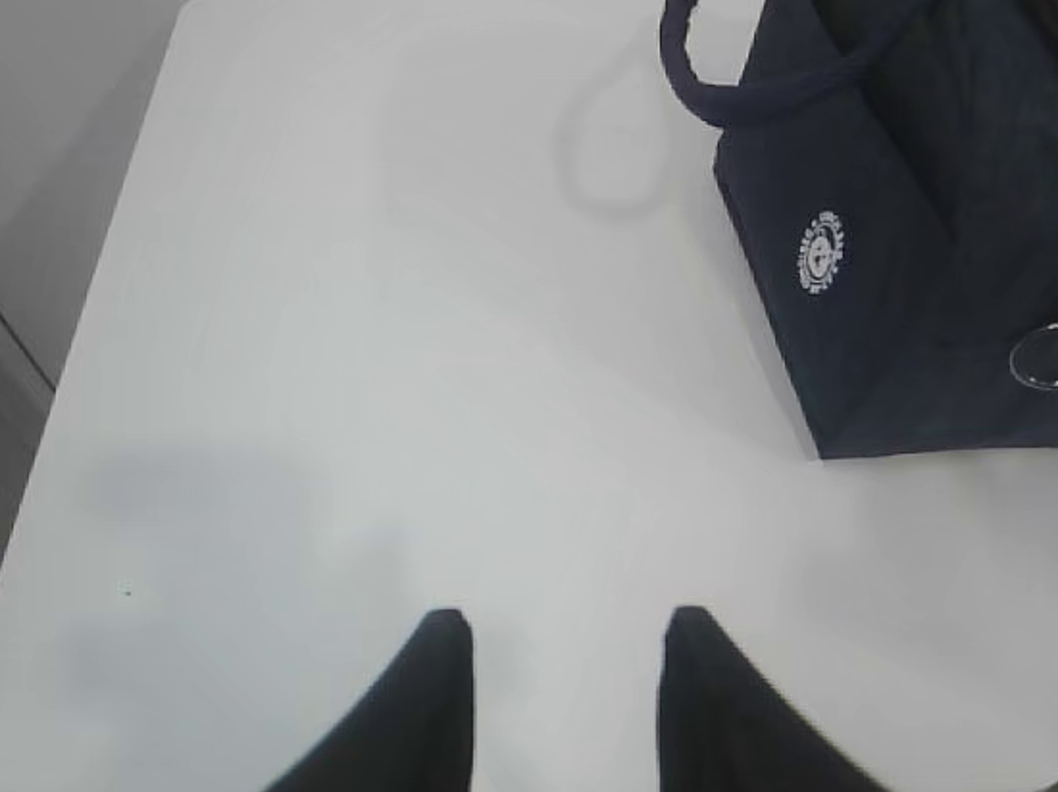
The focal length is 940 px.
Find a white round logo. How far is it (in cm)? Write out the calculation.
Position in the image: (822, 247)
Edge pixels: (821, 214), (821, 293)
Size in the image = 293 − 214 = 79 px
Real size ≈ 3.2 cm
Depth = focal length × real size ÷ size in the image = 940 × 3.2 ÷ 79 = 38.1 cm
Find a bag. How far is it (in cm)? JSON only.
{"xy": [937, 164], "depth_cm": 31.9}
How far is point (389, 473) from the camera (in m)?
0.43
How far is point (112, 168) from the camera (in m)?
0.74
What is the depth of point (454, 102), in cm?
59.6
